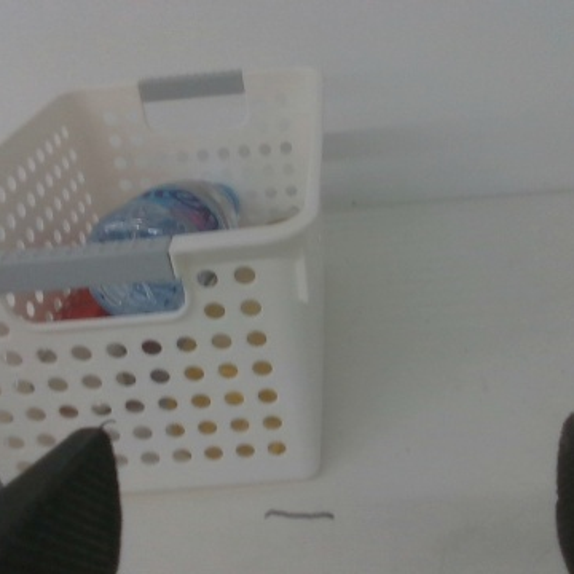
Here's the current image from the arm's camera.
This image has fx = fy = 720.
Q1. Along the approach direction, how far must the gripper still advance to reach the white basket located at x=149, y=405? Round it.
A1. 19 cm.

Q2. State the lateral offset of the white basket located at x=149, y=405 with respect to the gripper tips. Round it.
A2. Left: 8 cm.

